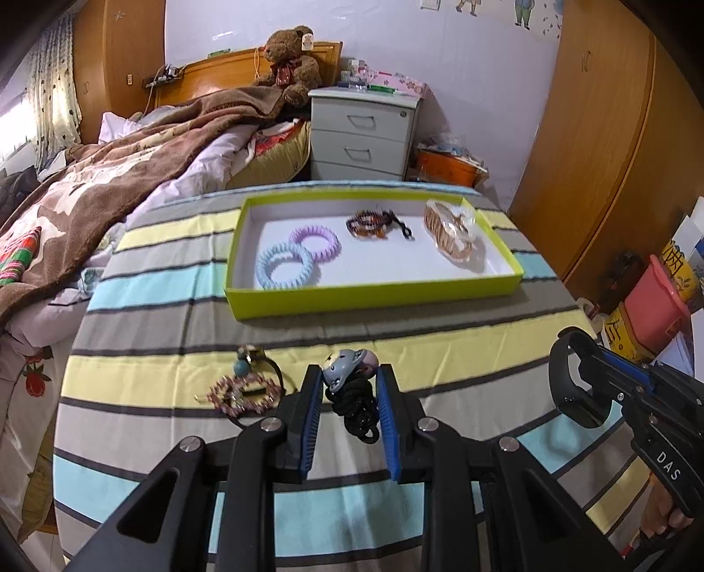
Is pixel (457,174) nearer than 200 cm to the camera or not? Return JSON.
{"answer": true}
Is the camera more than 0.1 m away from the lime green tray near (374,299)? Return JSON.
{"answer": true}
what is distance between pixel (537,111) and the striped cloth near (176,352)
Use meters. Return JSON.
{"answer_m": 1.609}
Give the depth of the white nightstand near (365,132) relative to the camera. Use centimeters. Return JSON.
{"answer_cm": 85.8}
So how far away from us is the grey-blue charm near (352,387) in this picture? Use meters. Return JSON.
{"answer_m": 0.106}
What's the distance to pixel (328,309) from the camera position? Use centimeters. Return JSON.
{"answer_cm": 21.7}
